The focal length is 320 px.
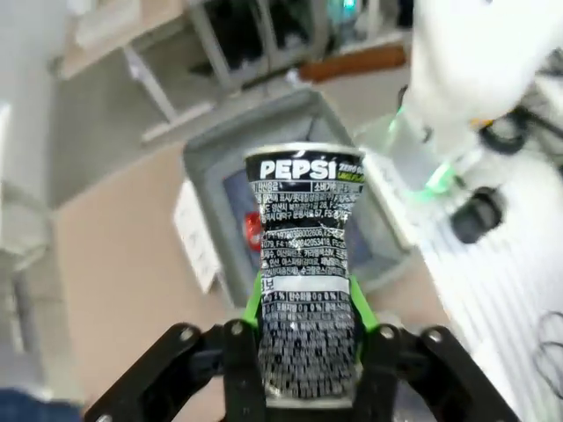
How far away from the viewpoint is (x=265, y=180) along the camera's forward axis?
5.24 inches

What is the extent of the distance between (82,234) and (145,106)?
157.4cm

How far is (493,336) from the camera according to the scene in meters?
0.489

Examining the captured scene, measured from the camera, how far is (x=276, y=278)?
0.420 feet

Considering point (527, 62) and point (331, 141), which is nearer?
point (527, 62)

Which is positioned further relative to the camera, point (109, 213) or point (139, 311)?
point (109, 213)

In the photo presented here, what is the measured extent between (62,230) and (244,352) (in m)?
0.616

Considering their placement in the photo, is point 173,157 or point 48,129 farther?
point 48,129

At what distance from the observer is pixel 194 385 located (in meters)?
0.109

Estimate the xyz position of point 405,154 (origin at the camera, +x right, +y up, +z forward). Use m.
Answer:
(0.229, 0.114, 0.556)

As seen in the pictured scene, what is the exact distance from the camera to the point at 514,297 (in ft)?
1.658

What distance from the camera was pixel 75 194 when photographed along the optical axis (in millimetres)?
1674

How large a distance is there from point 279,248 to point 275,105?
0.362m

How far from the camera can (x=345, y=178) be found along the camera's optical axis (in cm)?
13.3

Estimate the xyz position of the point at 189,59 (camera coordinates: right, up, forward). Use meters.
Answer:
(-0.623, 1.062, 1.929)

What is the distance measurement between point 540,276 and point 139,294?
2.542ft

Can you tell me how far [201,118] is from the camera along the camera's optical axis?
5.628ft
